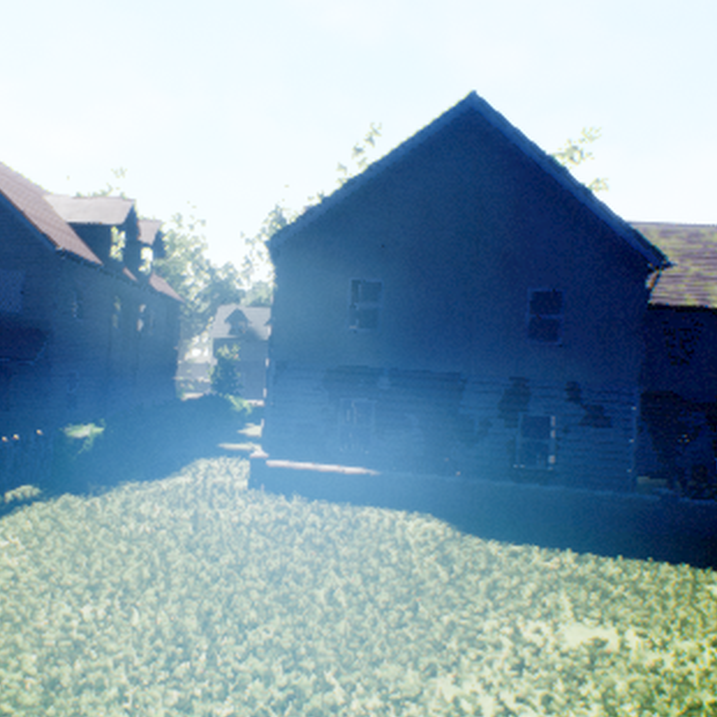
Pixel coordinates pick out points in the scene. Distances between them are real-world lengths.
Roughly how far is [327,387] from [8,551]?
1178 cm

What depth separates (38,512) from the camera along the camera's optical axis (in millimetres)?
14086

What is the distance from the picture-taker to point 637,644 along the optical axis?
10.4 metres

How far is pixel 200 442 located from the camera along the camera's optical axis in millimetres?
29268

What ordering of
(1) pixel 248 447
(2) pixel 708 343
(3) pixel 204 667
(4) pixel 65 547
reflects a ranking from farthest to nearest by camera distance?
(2) pixel 708 343 > (1) pixel 248 447 > (4) pixel 65 547 > (3) pixel 204 667

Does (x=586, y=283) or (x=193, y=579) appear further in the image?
(x=586, y=283)

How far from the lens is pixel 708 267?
34.4 metres

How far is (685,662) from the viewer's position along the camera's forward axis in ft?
32.5

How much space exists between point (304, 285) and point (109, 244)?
46.0 feet

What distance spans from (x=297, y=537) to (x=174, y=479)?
706 cm

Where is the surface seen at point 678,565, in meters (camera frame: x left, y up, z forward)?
(-6.03, -4.02, 15.44)

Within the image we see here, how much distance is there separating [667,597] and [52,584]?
32.3ft

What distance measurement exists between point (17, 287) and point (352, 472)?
20.0 metres

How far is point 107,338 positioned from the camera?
31405 mm

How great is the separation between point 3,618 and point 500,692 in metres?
5.75

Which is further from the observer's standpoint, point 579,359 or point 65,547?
point 579,359

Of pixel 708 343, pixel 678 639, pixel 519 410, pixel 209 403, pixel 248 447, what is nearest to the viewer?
pixel 678 639

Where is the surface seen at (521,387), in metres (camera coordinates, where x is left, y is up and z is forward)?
(-4.41, -0.84, 21.84)

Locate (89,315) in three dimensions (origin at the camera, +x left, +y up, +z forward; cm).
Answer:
(1106, 173, 2885)

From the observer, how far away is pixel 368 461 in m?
21.7

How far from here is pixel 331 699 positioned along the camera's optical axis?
24.3 feet

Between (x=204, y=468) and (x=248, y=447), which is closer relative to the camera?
(x=204, y=468)

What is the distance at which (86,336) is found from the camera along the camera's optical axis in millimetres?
28755
